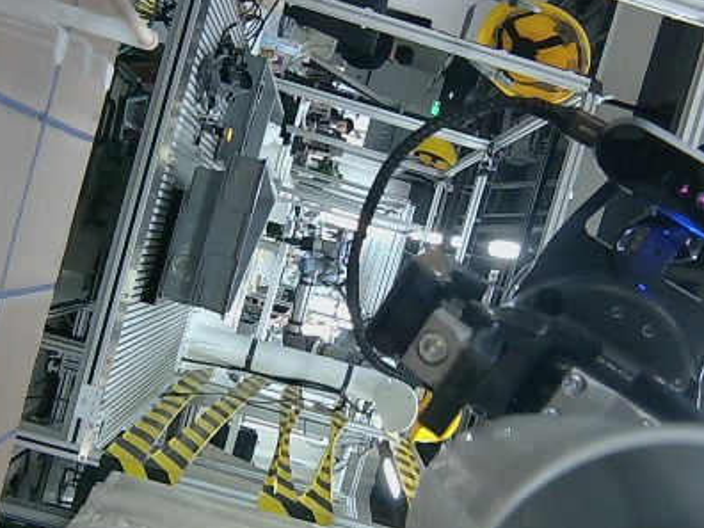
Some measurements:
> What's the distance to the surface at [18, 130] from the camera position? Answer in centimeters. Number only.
102.0
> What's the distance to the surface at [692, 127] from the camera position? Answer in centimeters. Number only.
134.5
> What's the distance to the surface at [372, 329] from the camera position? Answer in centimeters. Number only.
24.5
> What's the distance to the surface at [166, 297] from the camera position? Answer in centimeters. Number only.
219.5
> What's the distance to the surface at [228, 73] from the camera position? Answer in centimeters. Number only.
219.1
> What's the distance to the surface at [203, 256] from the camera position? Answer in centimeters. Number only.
219.4
